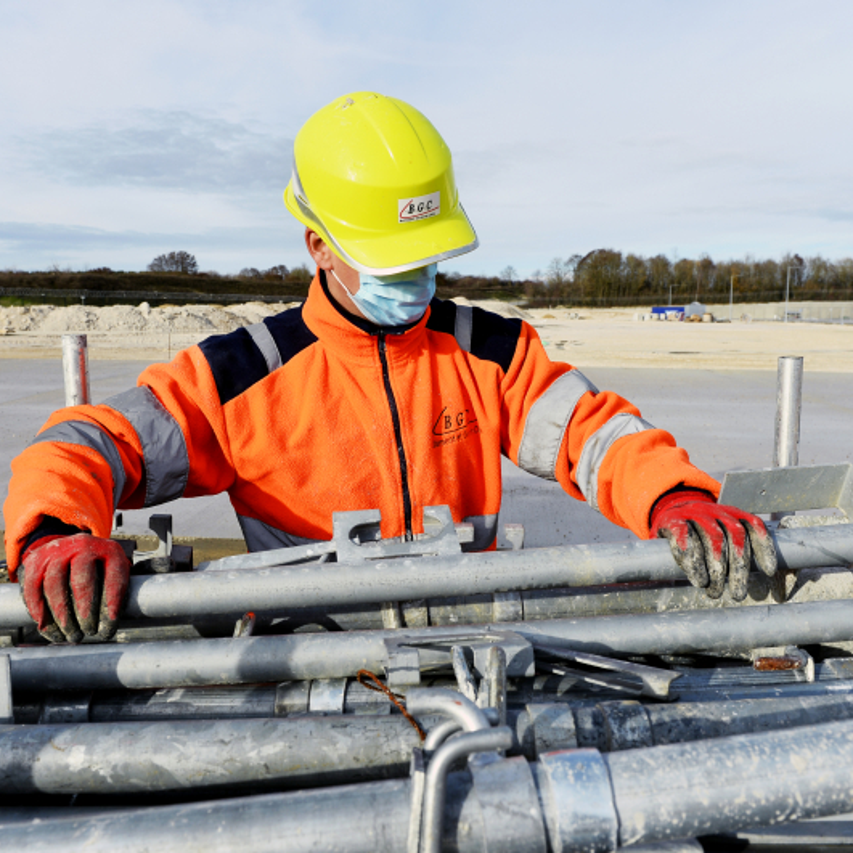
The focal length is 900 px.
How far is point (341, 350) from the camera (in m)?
1.233
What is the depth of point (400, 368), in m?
1.244
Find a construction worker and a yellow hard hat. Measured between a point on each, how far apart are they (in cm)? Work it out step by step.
Construction worker: at (359, 400), depth ≈ 122.7 cm
Yellow hard hat: at (378, 185), depth ≈ 114.4 cm
Gap in the image plane ≈ 27.1 cm
Depth gap = 122.7 - 114.4 = 8.3 cm
Total distance = sqrt(gap in the image plane^2 + depth gap^2) = sqrt(27.1^2 + 8.3^2) = 28.3 cm
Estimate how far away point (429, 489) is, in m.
1.227
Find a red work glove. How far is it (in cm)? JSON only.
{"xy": [714, 542], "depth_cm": 86.6}
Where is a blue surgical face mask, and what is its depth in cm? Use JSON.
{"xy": [394, 296], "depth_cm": 118.3}
